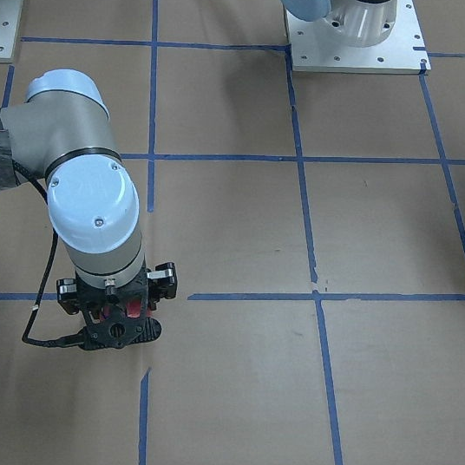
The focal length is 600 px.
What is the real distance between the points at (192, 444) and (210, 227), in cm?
30.9
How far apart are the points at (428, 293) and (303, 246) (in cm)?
19.0
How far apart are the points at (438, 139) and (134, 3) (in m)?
0.603
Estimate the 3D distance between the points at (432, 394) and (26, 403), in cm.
53.1
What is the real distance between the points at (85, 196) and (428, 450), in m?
0.564
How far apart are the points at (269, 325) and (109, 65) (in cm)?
53.0
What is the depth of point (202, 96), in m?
1.038
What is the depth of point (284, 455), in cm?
75.7
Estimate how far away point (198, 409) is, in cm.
77.7
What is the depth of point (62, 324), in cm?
82.9
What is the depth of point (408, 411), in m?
0.794
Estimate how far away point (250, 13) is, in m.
1.144
